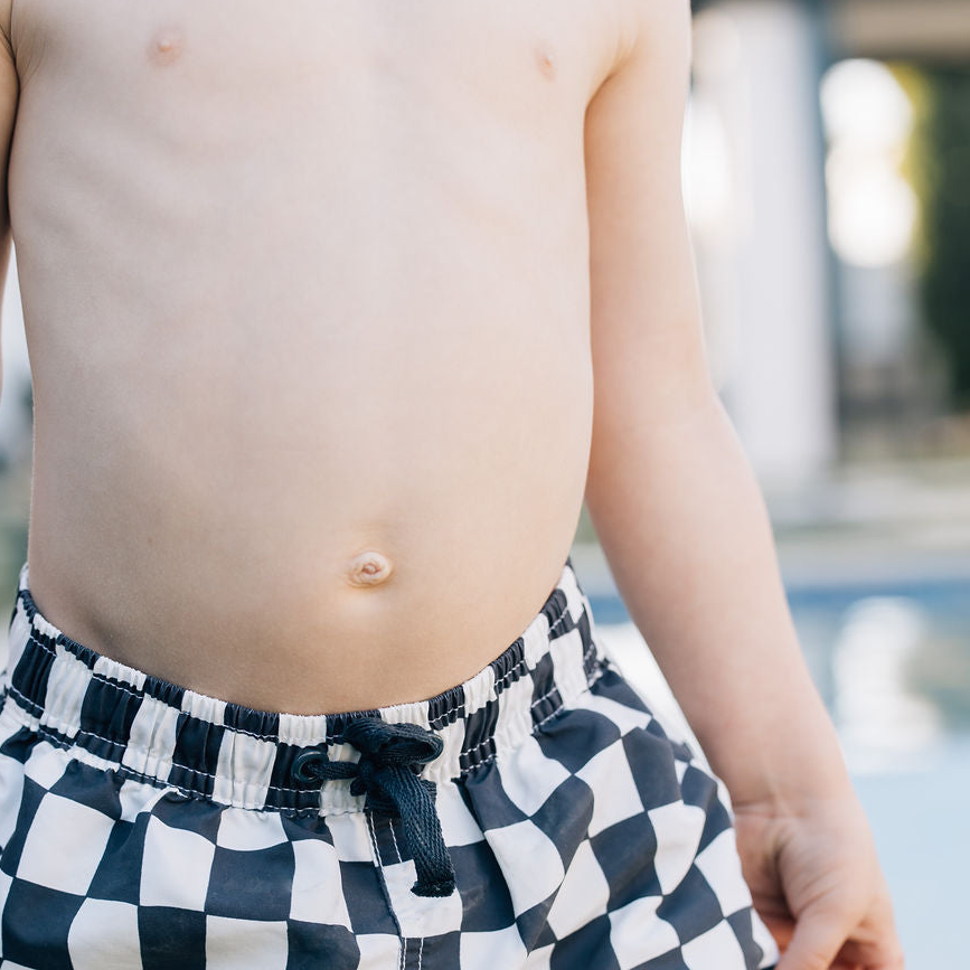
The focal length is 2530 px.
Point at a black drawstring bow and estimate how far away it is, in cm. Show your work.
Pixel: (394, 789)
Edge pixels: (348, 725), (455, 886)
Apparent size = √((455 − 348)² + (886 − 725)²) = 193 px
Real size ≈ 6.4 cm
Depth = focal length × real size ÷ apparent size = 2530 × 6.4 ÷ 193 = 83.9 cm
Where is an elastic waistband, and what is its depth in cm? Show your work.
Pixel: (278, 738)
Edge pixels: (9, 704), (585, 689)
Apparent size = √((585 − 9)² + (704 − 689)²) = 576 px
Real size ≈ 19.3 cm
Depth = focal length × real size ÷ apparent size = 2530 × 19.3 ÷ 576 = 84.8 cm
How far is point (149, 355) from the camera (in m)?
0.83
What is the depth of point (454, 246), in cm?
84.1
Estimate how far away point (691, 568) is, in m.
0.94
